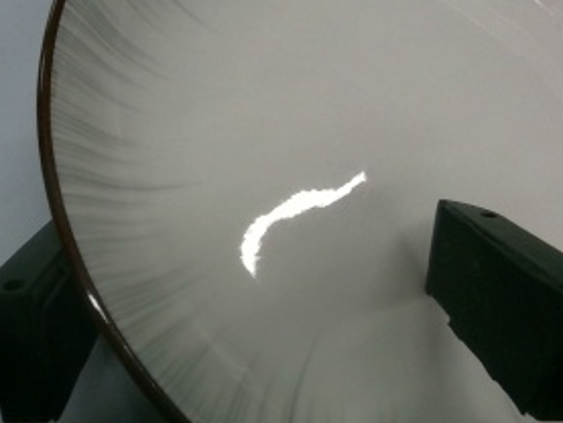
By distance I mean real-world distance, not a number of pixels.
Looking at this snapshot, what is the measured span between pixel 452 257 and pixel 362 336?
0.099ft

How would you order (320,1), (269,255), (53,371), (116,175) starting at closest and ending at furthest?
1. (53,371)
2. (116,175)
3. (269,255)
4. (320,1)

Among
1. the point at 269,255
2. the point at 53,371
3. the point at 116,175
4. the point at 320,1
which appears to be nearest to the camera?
the point at 53,371

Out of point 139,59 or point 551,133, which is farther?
point 551,133

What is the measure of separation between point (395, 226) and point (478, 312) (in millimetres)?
38

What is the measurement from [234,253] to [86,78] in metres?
0.050

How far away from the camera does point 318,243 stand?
0.111 metres

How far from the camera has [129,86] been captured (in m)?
0.094

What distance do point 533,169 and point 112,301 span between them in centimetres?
12.3

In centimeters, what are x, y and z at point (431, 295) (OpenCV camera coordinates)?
(3.6, 2.0, 11.1)

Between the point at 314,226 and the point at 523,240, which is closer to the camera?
the point at 523,240

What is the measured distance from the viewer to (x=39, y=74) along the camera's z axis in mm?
74

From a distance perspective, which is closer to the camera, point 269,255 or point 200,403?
point 200,403

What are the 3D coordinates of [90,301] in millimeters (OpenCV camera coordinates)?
(-26, 12, 57)

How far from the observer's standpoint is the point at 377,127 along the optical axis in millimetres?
126

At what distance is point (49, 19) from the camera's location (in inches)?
3.02

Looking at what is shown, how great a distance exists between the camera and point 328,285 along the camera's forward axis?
0.108 m

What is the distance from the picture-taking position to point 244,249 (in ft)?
0.345

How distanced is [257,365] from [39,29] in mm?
101

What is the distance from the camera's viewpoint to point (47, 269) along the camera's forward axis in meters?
0.062

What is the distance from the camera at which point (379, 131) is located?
126mm

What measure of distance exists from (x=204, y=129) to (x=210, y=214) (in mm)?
21

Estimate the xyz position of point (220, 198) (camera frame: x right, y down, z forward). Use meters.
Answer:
(-0.015, -0.003, 0.106)
